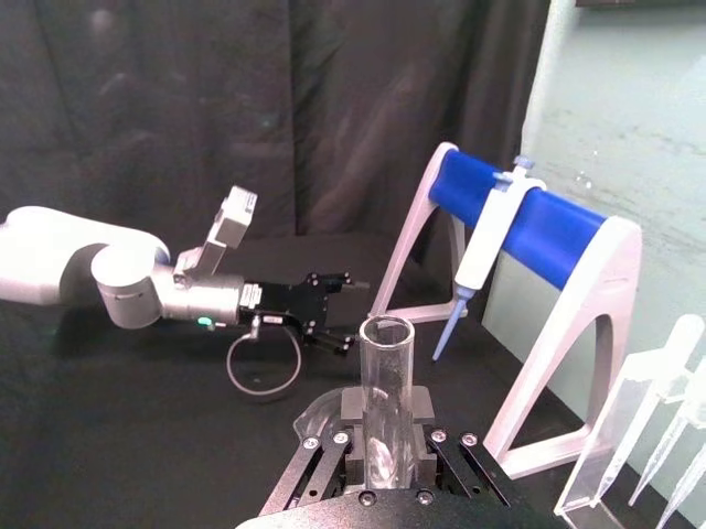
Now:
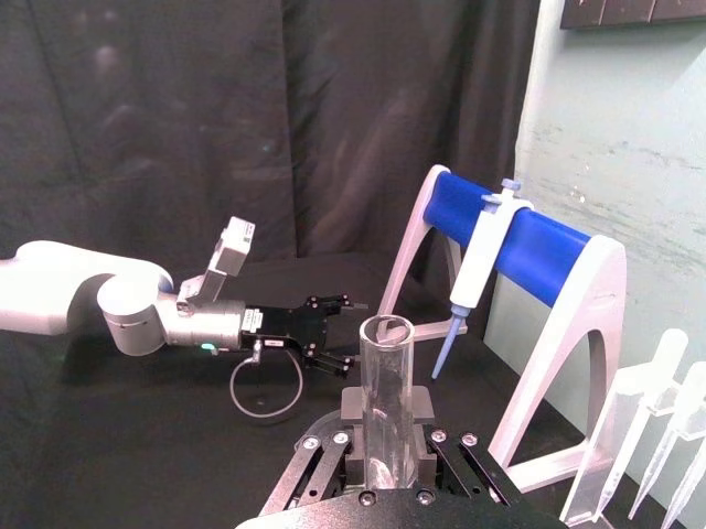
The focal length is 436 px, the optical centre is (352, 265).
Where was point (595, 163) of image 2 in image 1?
[603, 148]
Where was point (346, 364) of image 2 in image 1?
[347, 343]
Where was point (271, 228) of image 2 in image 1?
[270, 205]
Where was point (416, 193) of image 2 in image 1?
[421, 172]
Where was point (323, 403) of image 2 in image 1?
[322, 382]
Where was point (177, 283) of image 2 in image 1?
[173, 255]
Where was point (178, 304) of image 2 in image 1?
[174, 276]
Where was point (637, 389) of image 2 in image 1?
[646, 376]
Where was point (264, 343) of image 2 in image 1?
[262, 319]
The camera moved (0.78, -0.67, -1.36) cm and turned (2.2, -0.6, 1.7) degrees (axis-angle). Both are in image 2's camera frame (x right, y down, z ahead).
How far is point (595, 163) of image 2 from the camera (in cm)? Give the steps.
In image 1: (603, 148)
Lens distortion: small
Corrected for the turn = (603, 148) rotated by (-2.2, 0.6, -1.7) degrees = (603, 158)
Shift in x = 603 − 595 = 8 px, too small to triangulate
Depth by eye ≈ 78.4 cm
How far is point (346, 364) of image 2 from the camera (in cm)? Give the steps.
In image 1: (347, 343)
Lens distortion: small
Corrected for the turn = (347, 343) rotated by (-2.2, 0.6, -1.7) degrees = (354, 360)
Shift in x = 354 − 346 = 8 px, too small to triangulate
Depth by eye ≈ 48.7 cm
